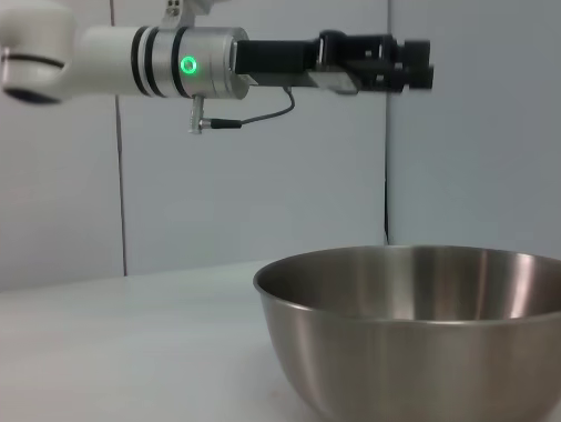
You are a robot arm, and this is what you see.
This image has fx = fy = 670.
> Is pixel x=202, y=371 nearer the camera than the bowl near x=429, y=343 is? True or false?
False.
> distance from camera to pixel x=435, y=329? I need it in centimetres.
34.9 centimetres.
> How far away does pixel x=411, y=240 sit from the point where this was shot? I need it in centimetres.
99.8 centimetres.
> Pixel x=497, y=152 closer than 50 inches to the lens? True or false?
True.
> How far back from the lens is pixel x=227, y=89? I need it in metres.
0.551 metres.
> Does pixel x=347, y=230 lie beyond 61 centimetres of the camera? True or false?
True.
